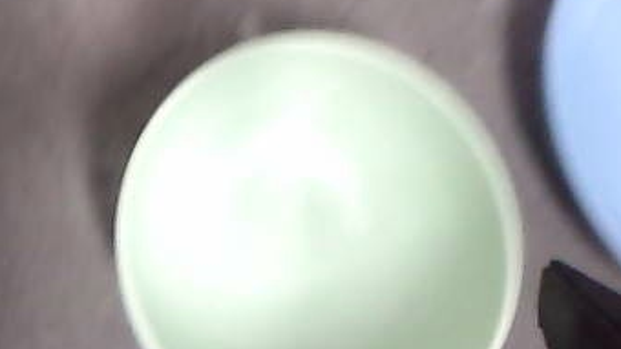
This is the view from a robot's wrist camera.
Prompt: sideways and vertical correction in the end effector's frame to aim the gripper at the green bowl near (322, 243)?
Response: Aligning the claw with the green bowl near (322, 243) in the end effector's frame takes 3.2 centimetres right and 9.7 centimetres down.

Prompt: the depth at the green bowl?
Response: From the viewpoint of this photo, the green bowl is 32.1 centimetres away.

